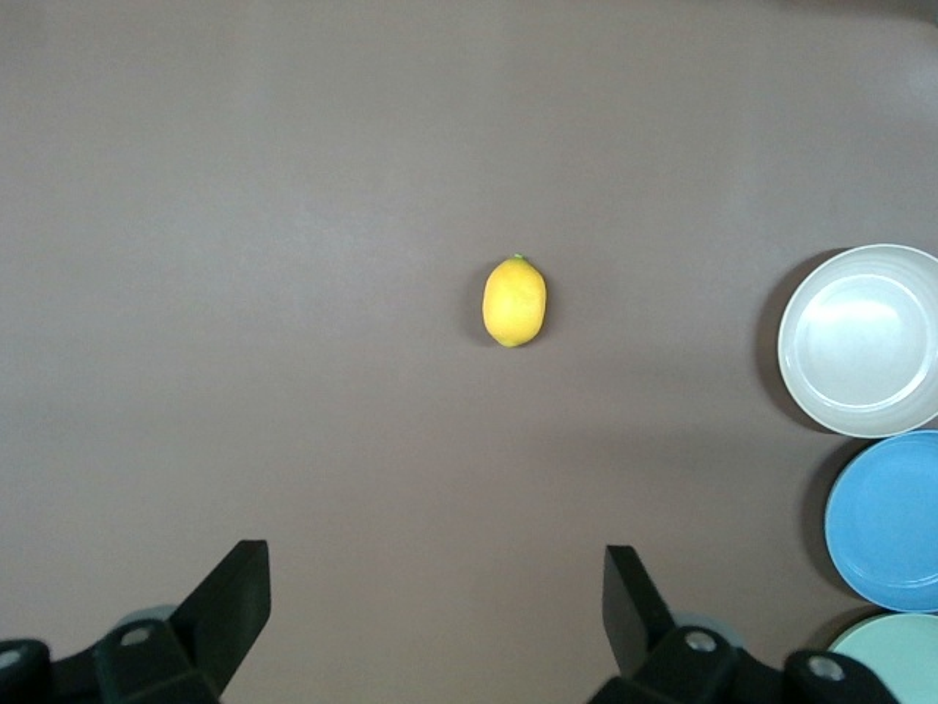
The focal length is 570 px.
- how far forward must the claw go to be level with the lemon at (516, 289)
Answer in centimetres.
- 39.7 centimetres
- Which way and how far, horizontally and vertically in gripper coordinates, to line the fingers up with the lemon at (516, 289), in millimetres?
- right by 51 millimetres, then up by 94 millimetres
